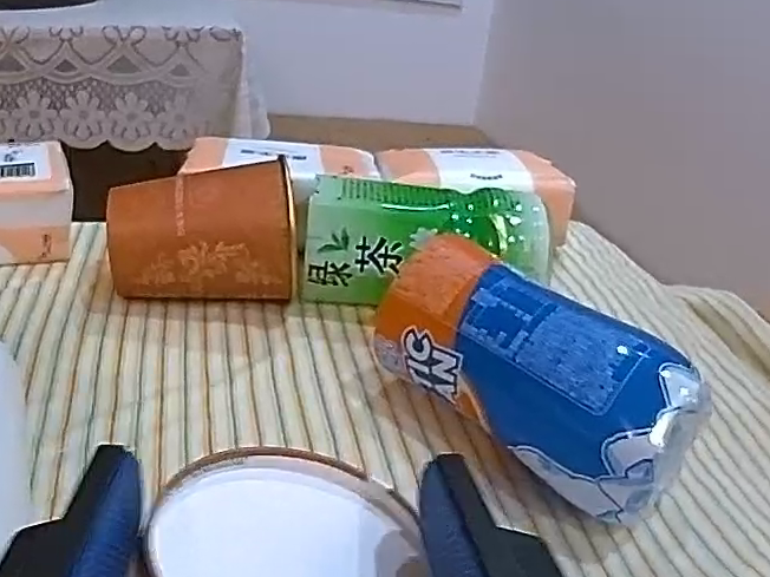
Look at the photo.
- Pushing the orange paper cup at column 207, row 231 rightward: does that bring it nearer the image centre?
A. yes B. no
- A. yes
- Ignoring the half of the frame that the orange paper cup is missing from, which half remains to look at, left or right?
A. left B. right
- A. left
